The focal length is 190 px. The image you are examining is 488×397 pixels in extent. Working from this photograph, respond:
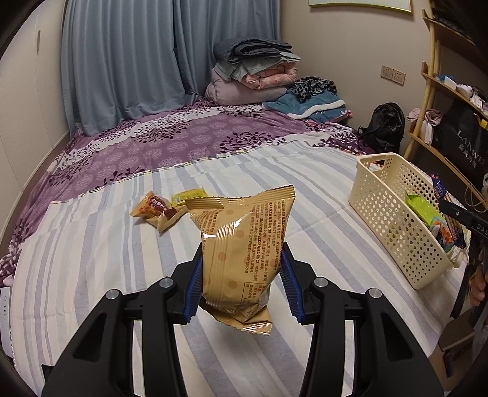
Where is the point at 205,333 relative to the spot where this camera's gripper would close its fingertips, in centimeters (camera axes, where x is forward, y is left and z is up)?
(6.4, 4.7, -13.7)

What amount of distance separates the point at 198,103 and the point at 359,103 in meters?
1.200

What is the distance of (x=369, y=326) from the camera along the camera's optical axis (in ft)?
0.148

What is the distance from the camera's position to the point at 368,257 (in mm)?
265

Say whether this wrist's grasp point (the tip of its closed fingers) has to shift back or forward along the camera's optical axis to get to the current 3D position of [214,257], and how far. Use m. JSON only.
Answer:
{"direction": "back", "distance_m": 0.028}

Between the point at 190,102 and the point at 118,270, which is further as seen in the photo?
the point at 190,102

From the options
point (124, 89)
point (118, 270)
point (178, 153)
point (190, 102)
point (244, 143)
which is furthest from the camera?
point (190, 102)

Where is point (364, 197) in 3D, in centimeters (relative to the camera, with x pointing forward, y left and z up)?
(31.5, -24.2, 0.6)

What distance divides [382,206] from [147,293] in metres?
0.358

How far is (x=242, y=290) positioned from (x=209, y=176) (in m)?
0.420

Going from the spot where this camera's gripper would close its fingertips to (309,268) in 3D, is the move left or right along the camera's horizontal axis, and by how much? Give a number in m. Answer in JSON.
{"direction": "right", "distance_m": 0.036}

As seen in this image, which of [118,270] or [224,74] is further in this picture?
[224,74]

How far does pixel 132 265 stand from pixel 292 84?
1483 mm

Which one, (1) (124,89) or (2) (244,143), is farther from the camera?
(1) (124,89)

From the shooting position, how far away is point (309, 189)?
0.416m

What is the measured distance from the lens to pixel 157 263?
0.893 ft

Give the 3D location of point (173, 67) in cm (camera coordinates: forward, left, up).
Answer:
(103.8, 49.3, 94.9)

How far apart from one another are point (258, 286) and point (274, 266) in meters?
0.016

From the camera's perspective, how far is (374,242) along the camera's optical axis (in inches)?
11.29

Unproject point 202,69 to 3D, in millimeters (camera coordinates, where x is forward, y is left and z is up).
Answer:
(1236, 323, 1070)

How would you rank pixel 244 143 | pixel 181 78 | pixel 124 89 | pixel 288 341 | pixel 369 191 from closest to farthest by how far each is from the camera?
pixel 288 341 → pixel 369 191 → pixel 244 143 → pixel 124 89 → pixel 181 78

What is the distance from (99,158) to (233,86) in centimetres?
99.9

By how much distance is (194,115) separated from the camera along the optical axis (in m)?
1.113

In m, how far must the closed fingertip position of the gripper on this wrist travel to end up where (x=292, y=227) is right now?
0.217

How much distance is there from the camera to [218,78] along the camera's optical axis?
1.216 metres

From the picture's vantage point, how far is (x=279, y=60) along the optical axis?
1.050 meters

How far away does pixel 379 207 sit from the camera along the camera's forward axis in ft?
0.906
